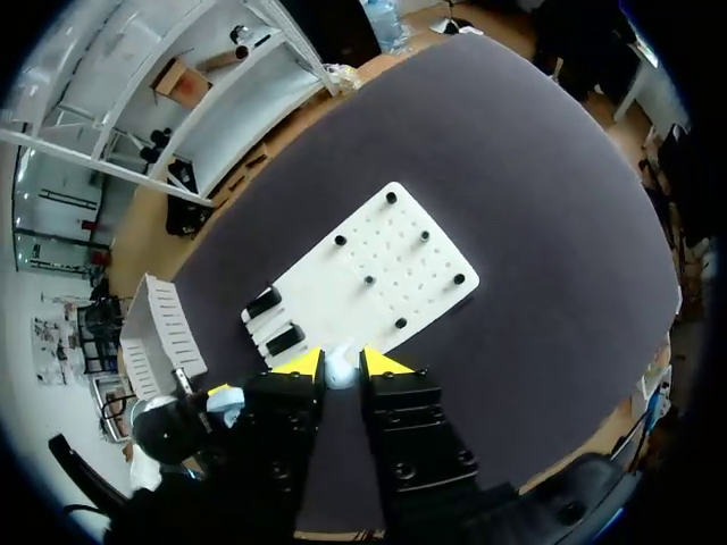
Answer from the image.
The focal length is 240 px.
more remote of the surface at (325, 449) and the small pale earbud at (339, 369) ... The surface at (325, 449)
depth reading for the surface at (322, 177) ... 324 millimetres
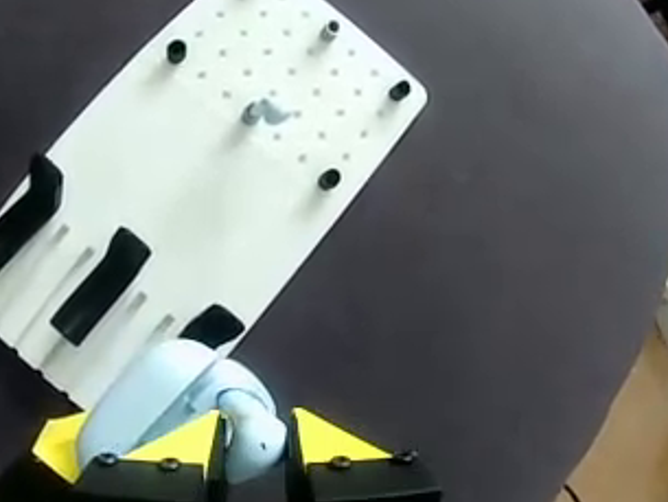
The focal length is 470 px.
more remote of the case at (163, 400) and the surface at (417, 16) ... The surface at (417, 16)
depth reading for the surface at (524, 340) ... 339 millimetres
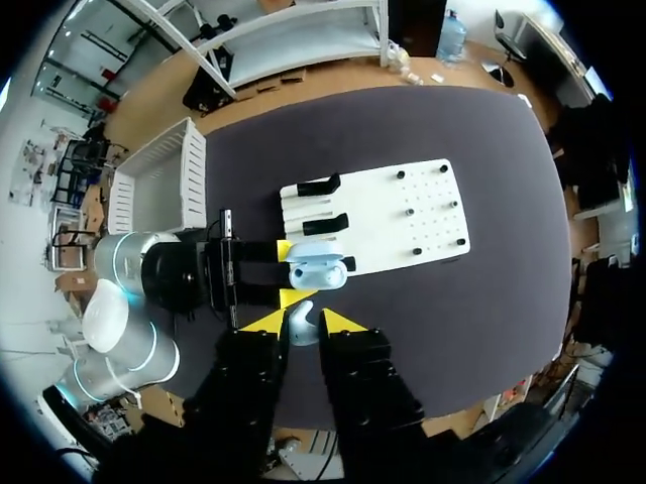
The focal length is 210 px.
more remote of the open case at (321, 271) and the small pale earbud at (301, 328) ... The open case
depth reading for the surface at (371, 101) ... 336 millimetres
